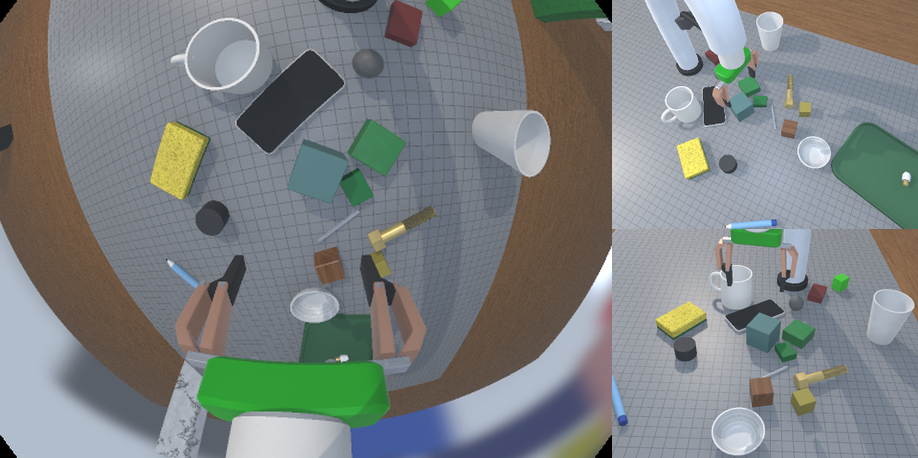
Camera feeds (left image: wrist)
<question>Compared with the cap seen at [212, 217], is the phone seen at [289, 101] closer to the camera? (yes/no)</question>
<answer>Yes</answer>
<question>how far away is the phone seen at [289, 101] from the block seen at [317, 170]</question>
<answer>10.2 centimeters</answer>
<question>Is it the case that the block seen at [317, 170] lies farther from the camera than the bolt seen at [399, 227]? (yes/no)</question>
<answer>No</answer>
<question>How far away from the viewer does the spot at [257, 12] sit?</question>
<answer>20.1 centimeters</answer>
